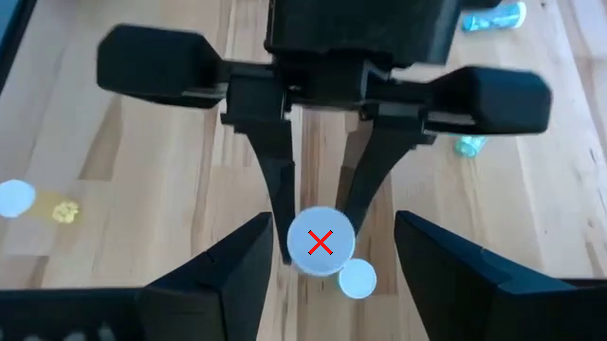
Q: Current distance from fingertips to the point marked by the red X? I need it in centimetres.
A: 1.4
